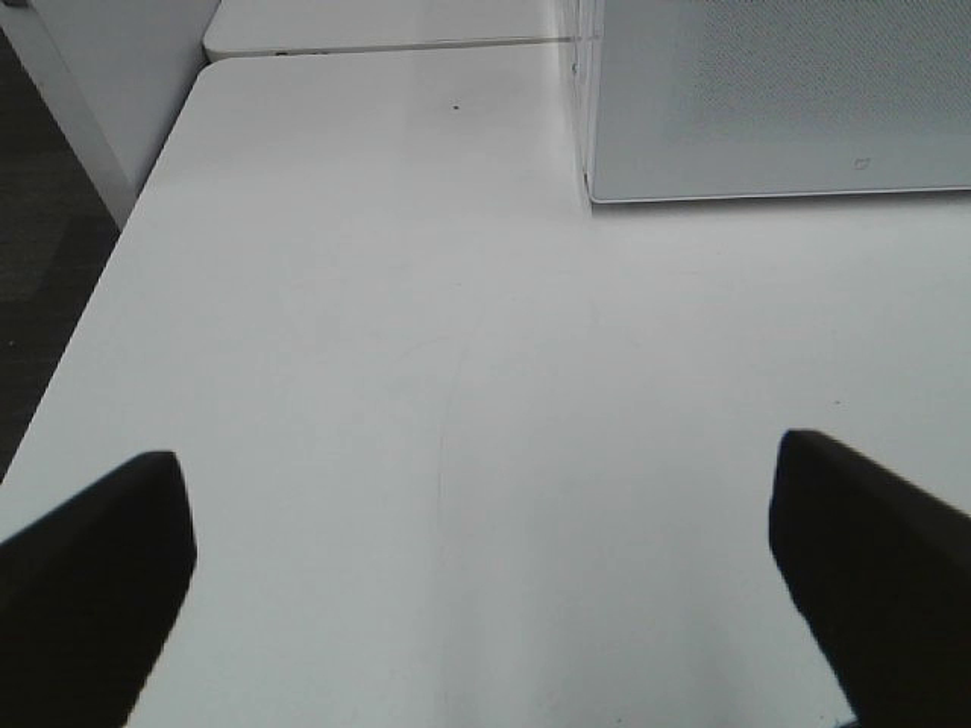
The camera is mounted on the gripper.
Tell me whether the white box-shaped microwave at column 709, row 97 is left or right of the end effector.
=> It's right for the white box-shaped microwave.
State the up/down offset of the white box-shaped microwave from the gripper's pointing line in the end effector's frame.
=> Moving 4.2 cm up aligns it.
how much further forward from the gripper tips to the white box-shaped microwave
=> The white box-shaped microwave is 37.5 cm ahead.
